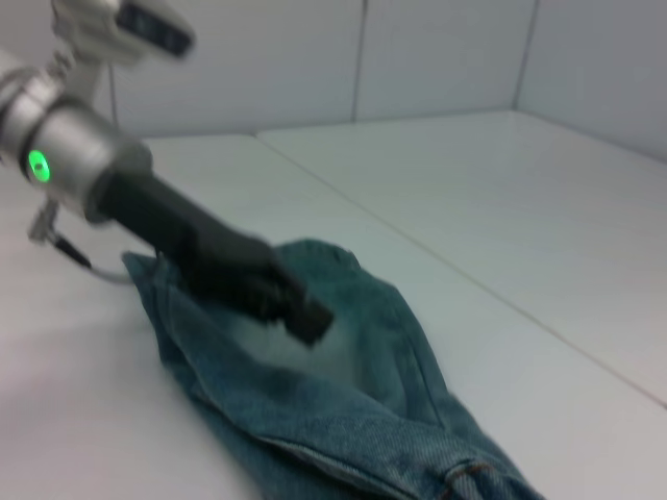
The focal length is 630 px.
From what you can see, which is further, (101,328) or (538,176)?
(538,176)

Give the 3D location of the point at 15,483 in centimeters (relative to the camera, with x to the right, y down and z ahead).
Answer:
(-17.8, 12.7, 34.7)

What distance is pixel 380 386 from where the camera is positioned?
43.6 centimetres

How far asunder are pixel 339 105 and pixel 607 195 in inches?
16.72

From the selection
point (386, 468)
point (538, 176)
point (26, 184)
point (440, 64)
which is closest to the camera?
point (386, 468)

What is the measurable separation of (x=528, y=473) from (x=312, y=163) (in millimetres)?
557

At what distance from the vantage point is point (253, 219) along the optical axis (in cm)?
67.7

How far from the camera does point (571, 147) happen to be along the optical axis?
1052mm

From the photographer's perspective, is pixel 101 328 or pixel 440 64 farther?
pixel 440 64

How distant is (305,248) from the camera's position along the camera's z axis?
0.590 m

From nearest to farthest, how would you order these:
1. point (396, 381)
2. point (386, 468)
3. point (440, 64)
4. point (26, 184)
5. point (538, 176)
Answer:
1. point (386, 468)
2. point (396, 381)
3. point (26, 184)
4. point (538, 176)
5. point (440, 64)

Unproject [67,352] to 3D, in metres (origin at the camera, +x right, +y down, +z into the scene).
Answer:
(-0.193, 0.072, 0.450)

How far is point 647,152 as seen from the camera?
105.7 cm

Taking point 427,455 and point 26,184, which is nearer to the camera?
point 427,455

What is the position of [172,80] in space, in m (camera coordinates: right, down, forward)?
(-0.226, -0.230, 0.856)

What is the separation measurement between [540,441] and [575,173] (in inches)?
24.06

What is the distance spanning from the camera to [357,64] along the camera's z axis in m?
0.999

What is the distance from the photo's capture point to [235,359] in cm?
44.0

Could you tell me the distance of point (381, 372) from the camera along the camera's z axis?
17.65 inches

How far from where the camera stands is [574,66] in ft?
3.710

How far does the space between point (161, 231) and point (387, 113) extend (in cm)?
75.3

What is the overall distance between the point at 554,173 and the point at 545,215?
0.575 feet

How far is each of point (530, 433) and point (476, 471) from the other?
0.089 m
